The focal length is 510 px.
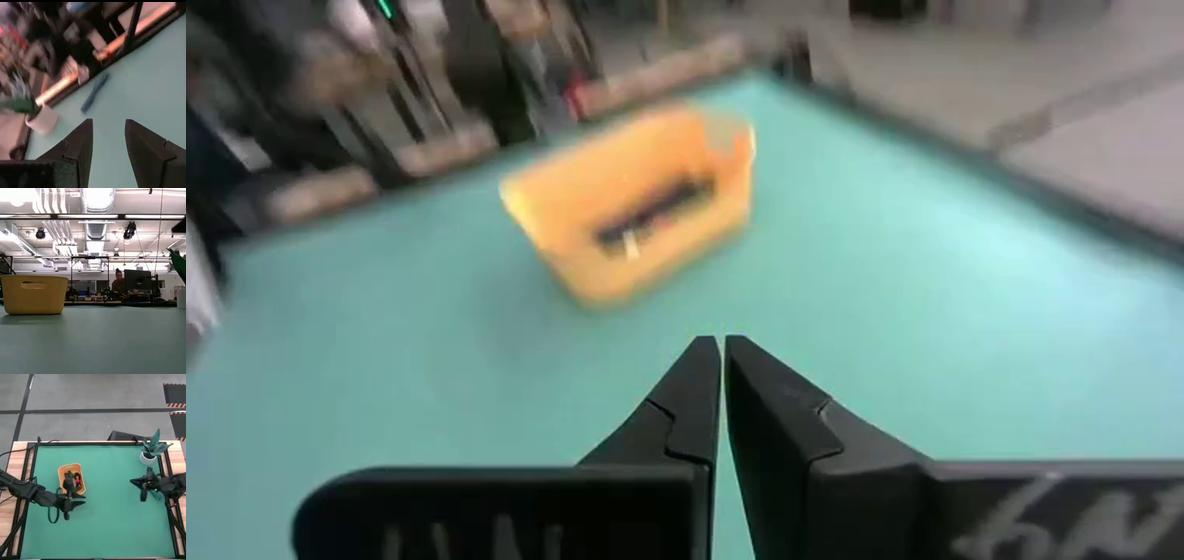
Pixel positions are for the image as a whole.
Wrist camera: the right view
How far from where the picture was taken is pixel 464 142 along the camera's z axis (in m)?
0.586

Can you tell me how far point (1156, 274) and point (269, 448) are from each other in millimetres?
566

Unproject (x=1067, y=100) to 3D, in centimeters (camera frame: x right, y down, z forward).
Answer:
(139.0, -63.0, 179.5)

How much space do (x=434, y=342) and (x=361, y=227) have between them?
8.06 inches

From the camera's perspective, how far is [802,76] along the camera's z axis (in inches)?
22.94

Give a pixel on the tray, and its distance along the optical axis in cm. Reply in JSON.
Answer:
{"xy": [639, 217], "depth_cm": 43.4}

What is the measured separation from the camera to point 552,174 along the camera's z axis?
0.448m

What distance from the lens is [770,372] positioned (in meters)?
0.084

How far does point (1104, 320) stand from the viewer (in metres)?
0.293

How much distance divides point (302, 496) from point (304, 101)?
45.1cm

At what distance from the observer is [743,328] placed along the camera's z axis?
12.93 inches

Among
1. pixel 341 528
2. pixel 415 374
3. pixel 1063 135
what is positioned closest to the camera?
pixel 341 528

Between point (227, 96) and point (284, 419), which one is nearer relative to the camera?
point (284, 419)

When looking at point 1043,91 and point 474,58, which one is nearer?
point 474,58

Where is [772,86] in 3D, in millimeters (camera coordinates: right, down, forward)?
(104, -217, 577)

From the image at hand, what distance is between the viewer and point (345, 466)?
0.296 meters

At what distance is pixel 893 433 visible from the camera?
0.860 feet

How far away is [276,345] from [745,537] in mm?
377
